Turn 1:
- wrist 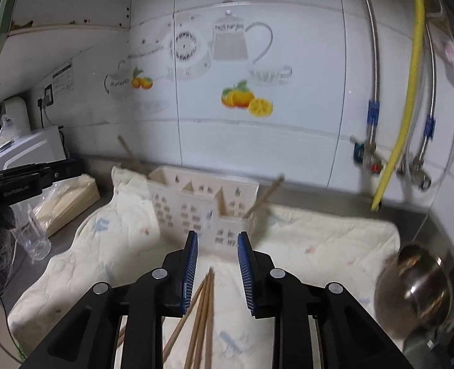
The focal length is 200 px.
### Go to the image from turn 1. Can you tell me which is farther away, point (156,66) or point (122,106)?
point (122,106)

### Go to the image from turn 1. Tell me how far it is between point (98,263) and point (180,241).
about 0.186 metres

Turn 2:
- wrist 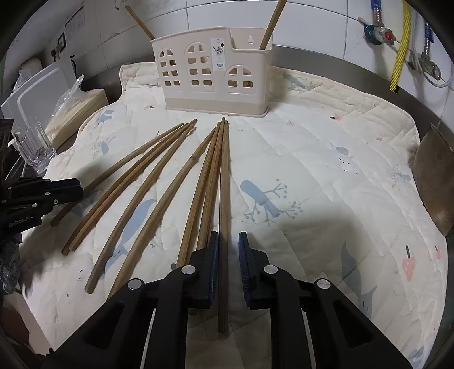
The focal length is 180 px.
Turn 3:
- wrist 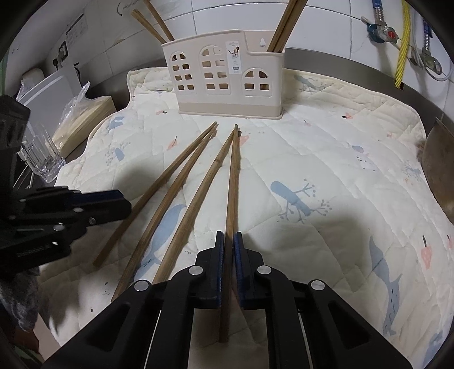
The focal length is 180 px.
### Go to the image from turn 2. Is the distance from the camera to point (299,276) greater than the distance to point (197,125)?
no

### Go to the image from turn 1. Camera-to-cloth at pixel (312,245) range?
about 0.374 metres

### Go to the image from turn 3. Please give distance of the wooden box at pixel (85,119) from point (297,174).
about 0.525 metres

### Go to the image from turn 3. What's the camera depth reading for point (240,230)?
about 0.137 metres

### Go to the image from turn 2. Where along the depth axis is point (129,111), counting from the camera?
about 0.310 metres

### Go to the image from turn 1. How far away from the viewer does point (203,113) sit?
about 0.384 metres

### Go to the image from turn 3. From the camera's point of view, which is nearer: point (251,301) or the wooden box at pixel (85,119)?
point (251,301)

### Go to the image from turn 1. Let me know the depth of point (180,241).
about 0.371 metres

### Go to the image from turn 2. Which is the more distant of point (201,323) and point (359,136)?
point (359,136)

